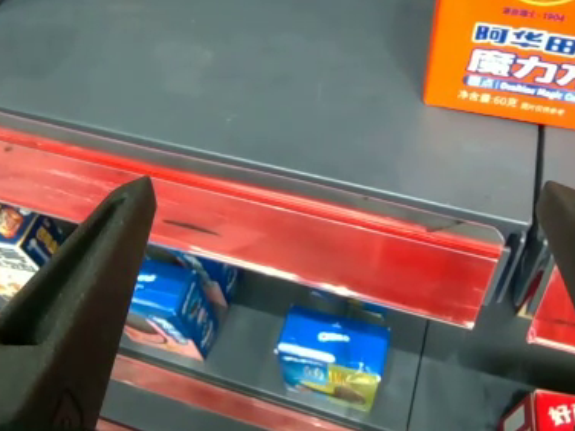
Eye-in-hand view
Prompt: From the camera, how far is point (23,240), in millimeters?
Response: Looks like 533 mm.

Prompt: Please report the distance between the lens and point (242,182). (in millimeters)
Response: I'd say 211 mm.

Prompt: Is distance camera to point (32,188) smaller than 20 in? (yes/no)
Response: Yes.

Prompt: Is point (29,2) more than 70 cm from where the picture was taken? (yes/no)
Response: No.

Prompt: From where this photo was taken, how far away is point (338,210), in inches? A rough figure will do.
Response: Maybe 8 in.

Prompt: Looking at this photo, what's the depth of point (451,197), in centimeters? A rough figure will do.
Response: The depth is 20 cm.

